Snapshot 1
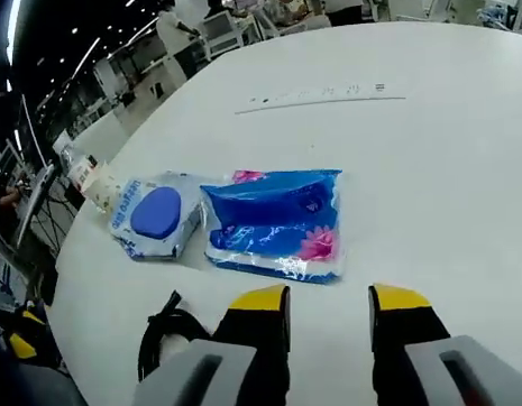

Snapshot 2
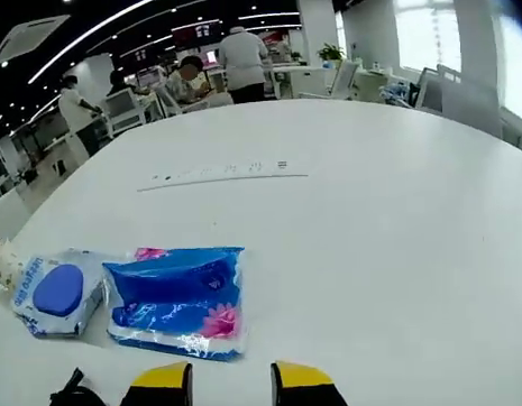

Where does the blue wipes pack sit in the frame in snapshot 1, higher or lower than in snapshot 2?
higher

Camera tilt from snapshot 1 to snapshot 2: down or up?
up

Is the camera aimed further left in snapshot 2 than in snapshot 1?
no

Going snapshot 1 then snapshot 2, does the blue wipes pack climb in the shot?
no

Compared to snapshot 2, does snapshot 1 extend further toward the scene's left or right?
left

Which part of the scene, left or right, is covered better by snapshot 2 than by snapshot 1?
right

